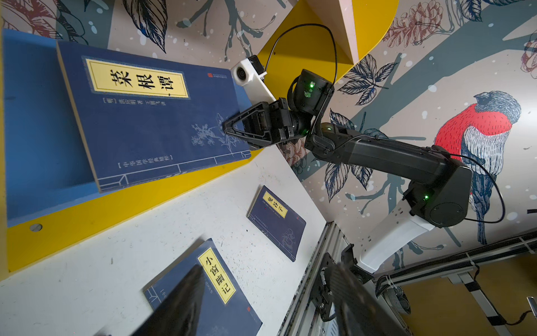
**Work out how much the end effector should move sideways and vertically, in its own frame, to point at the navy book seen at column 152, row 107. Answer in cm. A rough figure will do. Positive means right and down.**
[-12, -5]

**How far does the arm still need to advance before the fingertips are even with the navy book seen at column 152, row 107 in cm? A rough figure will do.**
15

